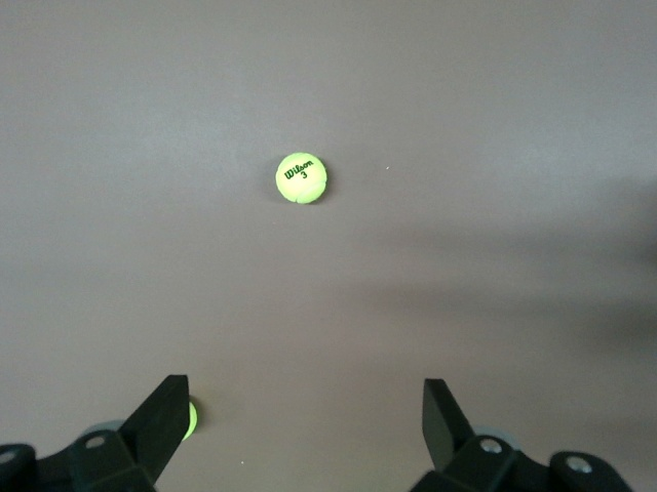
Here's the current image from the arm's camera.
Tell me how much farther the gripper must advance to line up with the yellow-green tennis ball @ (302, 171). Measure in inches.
Approximately 14.4in.

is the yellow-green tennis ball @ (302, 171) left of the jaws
Yes.

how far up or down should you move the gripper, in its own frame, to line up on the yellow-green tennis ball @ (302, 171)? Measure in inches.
Up by 5.2in.

